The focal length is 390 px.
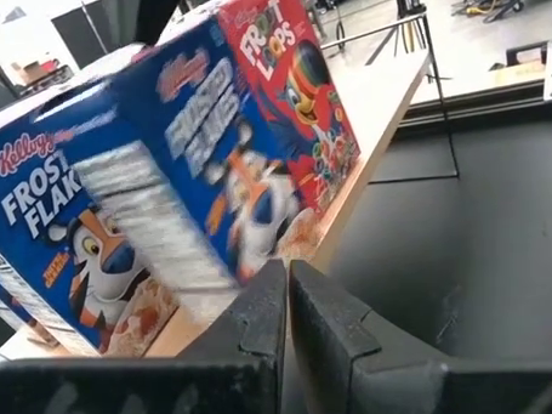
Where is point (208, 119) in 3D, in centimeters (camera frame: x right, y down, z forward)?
(-2.8, -3.6, 16.1)

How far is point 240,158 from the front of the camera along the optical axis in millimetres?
175

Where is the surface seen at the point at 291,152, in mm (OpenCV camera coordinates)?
(8, -28, 205)

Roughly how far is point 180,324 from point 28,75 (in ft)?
17.007

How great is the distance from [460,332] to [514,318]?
3.7 cm

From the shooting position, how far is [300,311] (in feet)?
0.286

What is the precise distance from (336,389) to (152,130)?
10.7 cm

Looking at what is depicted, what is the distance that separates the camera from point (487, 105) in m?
0.535

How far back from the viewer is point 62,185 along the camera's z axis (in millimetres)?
163

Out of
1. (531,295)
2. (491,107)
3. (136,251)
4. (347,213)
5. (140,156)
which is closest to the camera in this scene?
(140,156)

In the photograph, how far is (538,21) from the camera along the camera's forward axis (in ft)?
9.036

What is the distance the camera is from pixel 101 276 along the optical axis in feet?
0.570

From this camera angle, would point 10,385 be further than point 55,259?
No

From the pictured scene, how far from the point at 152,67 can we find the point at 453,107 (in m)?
0.518

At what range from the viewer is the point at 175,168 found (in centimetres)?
14.6

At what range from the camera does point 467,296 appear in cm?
32.0

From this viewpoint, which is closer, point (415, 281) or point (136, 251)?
point (136, 251)

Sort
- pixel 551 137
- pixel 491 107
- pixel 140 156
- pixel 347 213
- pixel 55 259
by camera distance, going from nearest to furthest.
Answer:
pixel 140 156 < pixel 55 259 < pixel 347 213 < pixel 551 137 < pixel 491 107

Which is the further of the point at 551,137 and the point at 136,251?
the point at 551,137

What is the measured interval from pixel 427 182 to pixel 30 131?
0.410m

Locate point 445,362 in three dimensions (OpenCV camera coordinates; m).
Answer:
(0.016, 0.015, 0.038)

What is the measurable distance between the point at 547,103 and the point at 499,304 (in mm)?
288

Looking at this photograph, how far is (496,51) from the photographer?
263.7 cm
